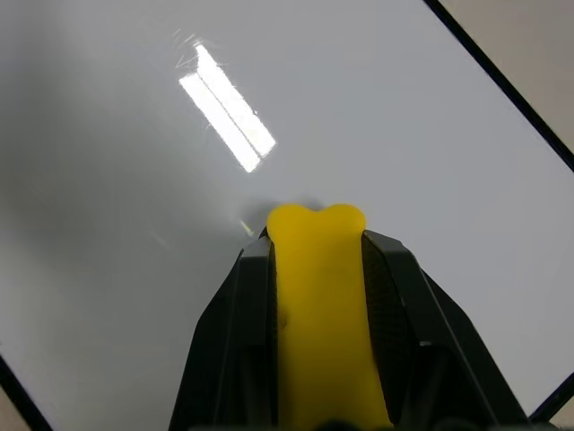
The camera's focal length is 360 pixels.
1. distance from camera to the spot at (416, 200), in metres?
about 0.123 metres
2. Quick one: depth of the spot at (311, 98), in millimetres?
about 124 millimetres
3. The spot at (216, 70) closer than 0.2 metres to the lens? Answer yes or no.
yes
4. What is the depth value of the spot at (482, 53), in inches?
about 5.0 inches
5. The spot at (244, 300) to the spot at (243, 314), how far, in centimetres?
about 0.3 centimetres
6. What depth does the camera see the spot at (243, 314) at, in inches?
about 2.6 inches
